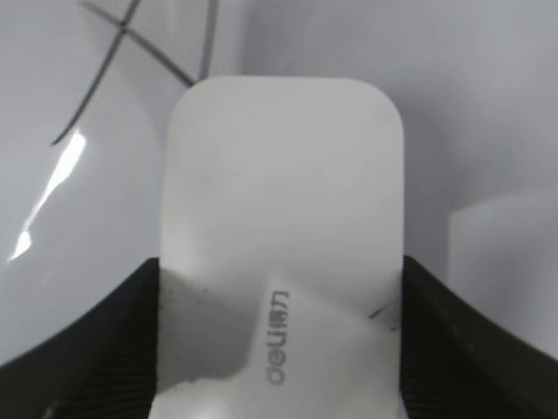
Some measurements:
Q: farther from camera: point (502, 303) than point (415, 341)?
A: Yep.
Q: what depth is point (77, 64) at
(in centimetres)
A: Around 17.2cm.
Q: Next: depth of point (118, 70) minus depth of point (286, 378). (in centimetres)
A: Around 6.5cm.
